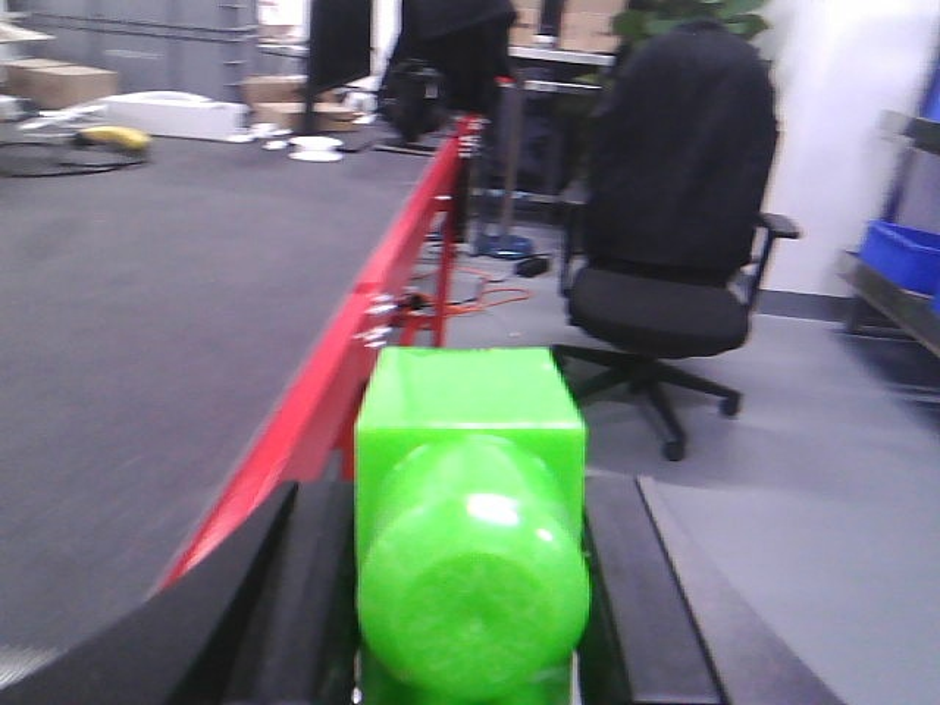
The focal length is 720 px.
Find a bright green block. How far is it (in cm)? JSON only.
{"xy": [467, 434], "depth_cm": 9.0}
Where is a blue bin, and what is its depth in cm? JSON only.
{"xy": [902, 253], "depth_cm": 239.1}
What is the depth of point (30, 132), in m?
1.508
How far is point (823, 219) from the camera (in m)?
2.803
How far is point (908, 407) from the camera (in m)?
2.373
